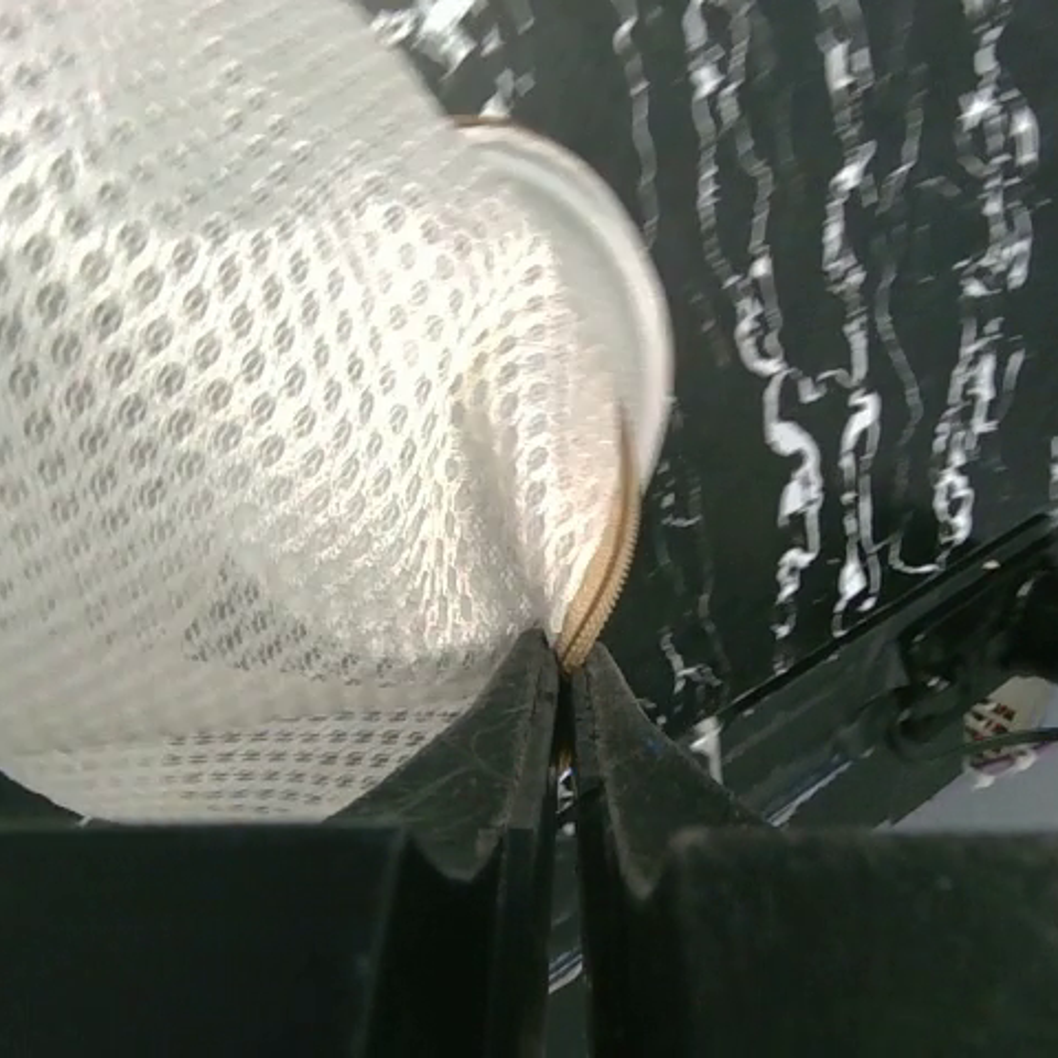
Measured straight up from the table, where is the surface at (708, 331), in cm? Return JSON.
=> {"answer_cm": 0.0}
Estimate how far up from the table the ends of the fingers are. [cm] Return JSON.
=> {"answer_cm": 15.3}
